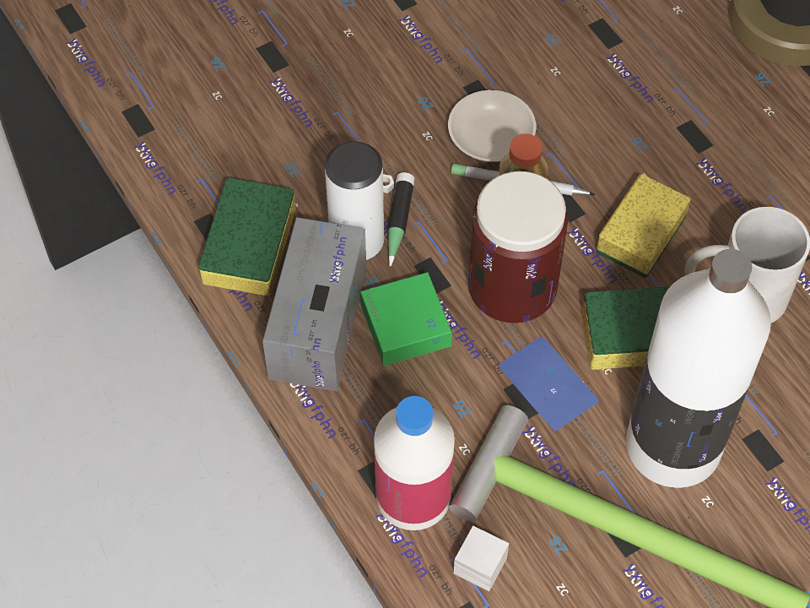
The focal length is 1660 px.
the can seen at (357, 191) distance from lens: 1.51 metres
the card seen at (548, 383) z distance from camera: 1.55 metres
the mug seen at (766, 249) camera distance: 1.59 metres
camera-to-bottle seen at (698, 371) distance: 1.31 metres
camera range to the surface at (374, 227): 1.57 metres
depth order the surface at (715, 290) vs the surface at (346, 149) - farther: The surface at (346, 149)
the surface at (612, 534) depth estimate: 1.46 metres
